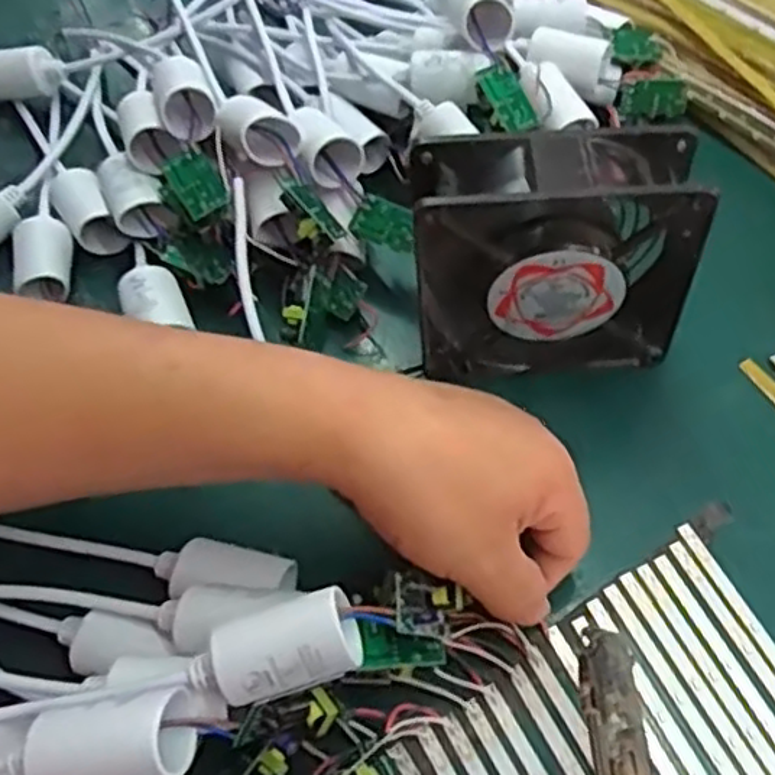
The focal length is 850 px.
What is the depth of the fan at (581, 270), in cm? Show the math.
Edge pixels: (413, 218), (714, 218)
Physical size ≈ 13.4 cm
Size in the image = 714 - 413 = 301 px
Depth = focal length × physical size / size in the image = 850 × 13.4 / 301 = 37.8 cm
